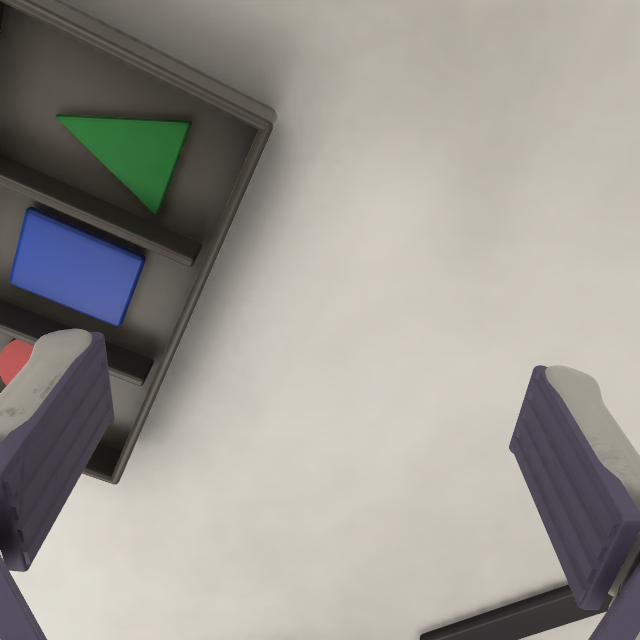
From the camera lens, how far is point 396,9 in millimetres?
139

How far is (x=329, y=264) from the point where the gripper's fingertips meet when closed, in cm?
5.0

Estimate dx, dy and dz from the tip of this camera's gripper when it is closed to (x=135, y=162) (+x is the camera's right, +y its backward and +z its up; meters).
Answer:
(-0.047, -0.014, 0.057)

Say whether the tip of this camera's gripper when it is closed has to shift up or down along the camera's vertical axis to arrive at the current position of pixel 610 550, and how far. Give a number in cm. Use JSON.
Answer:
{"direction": "down", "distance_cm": 2.2}

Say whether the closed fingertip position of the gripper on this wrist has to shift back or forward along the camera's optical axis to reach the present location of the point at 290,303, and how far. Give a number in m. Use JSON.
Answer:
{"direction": "forward", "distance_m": 0.044}

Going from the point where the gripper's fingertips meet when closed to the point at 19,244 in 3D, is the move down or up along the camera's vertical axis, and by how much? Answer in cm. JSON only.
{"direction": "up", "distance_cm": 3.8}

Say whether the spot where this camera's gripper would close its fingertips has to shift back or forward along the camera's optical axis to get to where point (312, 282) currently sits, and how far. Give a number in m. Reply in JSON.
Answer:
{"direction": "forward", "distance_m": 0.040}

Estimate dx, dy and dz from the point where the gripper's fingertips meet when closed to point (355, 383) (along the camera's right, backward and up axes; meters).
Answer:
(0.013, -0.058, -0.005)

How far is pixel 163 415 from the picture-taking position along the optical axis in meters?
0.202

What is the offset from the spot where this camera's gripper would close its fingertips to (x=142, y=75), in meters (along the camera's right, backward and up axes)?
(-0.043, -0.006, 0.077)

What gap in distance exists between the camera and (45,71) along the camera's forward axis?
5.59 inches

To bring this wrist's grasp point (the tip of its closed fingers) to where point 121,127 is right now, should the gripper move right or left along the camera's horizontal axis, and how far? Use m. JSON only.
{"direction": "left", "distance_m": 0.049}

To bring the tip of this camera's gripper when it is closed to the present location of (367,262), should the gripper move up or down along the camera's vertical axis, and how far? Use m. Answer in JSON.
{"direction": "up", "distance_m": 0.034}

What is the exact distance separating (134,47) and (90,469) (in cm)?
13.0

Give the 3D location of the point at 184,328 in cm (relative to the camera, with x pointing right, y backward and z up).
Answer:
(-3.8, -16.2, -0.2)

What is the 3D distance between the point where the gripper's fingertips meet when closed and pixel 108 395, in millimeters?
48

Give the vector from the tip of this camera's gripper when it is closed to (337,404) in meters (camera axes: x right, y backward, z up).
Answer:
(0.007, -0.063, -0.013)

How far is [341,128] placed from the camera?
0.502ft

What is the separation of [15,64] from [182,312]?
0.073m

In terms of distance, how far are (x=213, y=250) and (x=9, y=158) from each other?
0.059 m
